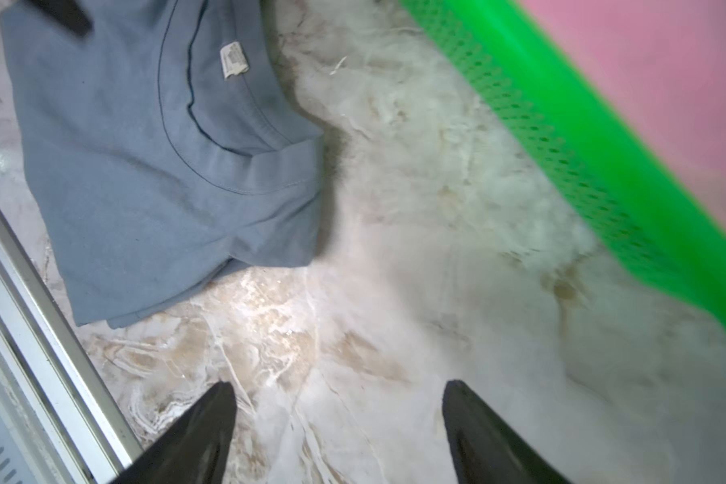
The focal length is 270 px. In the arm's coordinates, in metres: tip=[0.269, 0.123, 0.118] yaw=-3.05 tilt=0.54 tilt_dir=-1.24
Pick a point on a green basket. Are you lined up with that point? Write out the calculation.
Green basket: at (638, 209)
Going straight down, the gripper lands at: (362, 323)
Offset right in the picture ≈ 0.102 m
Offset up in the picture ≈ 0.061 m
Picture right, in the arm's axes = (cos(yaw), sin(yaw)) = (cos(-3.05), sin(-3.05)) = (-0.996, -0.091)
Picture up, in the arm's axes = (-sin(yaw), cos(yaw)) = (0.091, -0.996)
Move = offset right * picture right + offset up * picture up = 0.102 * (-0.996, -0.091) + 0.061 * (0.091, -0.996) = (-0.096, -0.070) m
Goal = tip + move = (0.269, 0.123) + (-0.096, -0.070) = (0.173, 0.053) m
Length of the move = sqrt((-0.096)^2 + (-0.070)^2) = 0.119 m
Lined up (within 0.02 m)? 0.119 >= 0.02, so no
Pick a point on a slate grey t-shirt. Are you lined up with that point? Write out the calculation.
Slate grey t-shirt: at (173, 157)
Going straight down, the gripper lands at: (362, 323)
Offset right in the picture ≈ -0.148 m
Offset up in the picture ≈ 0.118 m
Picture right, in the arm's axes = (cos(yaw), sin(yaw)) = (cos(-3.05), sin(-3.05)) = (-0.996, -0.091)
Picture up, in the arm's axes = (-sin(yaw), cos(yaw)) = (0.091, -0.996)
Move = offset right * picture right + offset up * picture up = -0.148 * (-0.996, -0.091) + 0.118 * (0.091, -0.996) = (0.158, -0.104) m
Goal = tip + move = (0.269, 0.123) + (0.158, -0.104) = (0.427, 0.019) m
Length of the move = sqrt(0.158^2 + (-0.104)^2) = 0.189 m
Lined up (within 0.02 m)? 0.189 >= 0.02, so no
